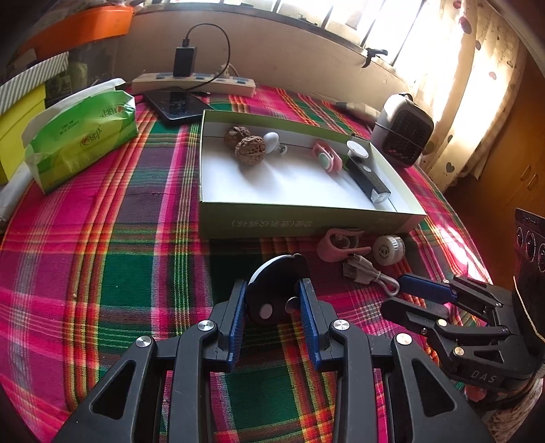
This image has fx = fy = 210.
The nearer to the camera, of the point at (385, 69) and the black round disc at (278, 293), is the black round disc at (278, 293).
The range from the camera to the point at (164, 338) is 0.095 m.
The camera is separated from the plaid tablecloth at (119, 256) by 0.113 m.
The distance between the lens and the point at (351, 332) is 0.071 m.
